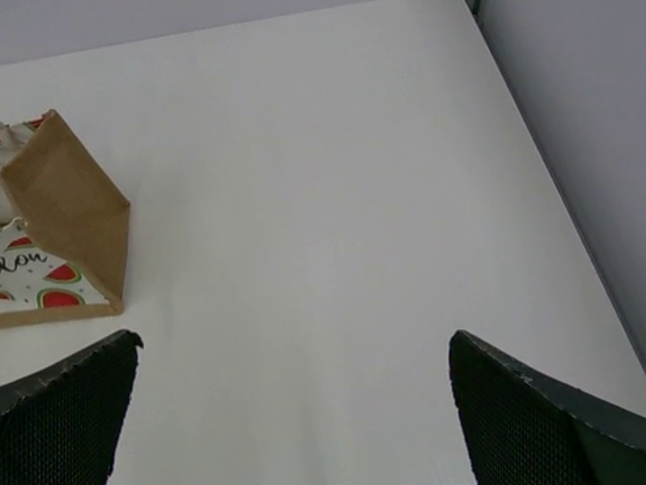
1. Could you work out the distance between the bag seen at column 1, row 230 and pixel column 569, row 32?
55.3 cm
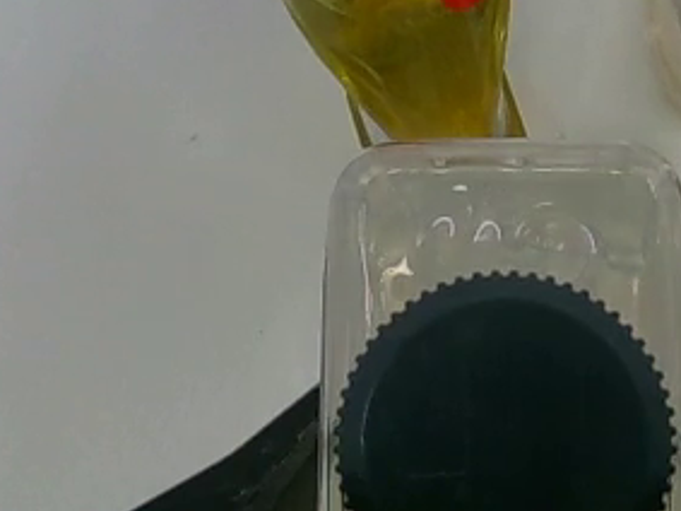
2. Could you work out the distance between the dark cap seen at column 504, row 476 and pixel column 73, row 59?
32.6 cm
